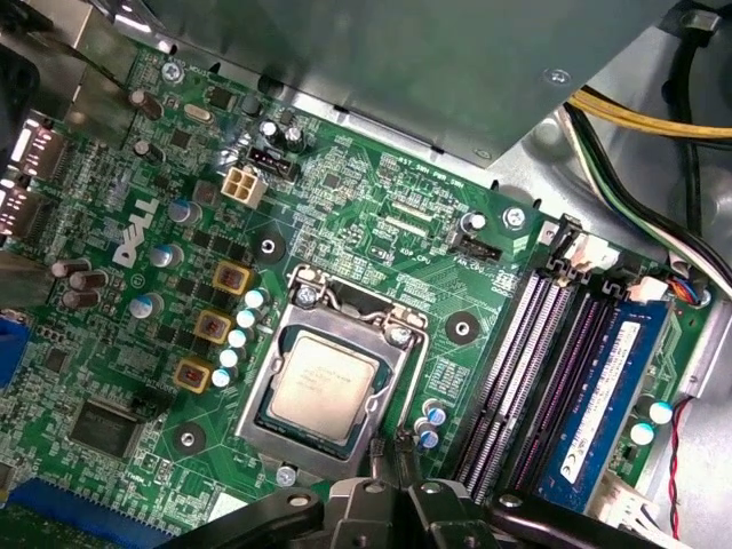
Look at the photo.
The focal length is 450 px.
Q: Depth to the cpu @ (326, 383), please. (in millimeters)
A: 157
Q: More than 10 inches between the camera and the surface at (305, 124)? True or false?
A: False
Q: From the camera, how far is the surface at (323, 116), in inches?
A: 6.7
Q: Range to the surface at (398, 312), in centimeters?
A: 16.3
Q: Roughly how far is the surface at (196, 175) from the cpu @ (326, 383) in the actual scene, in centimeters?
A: 8.8
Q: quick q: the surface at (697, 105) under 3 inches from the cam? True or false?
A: False
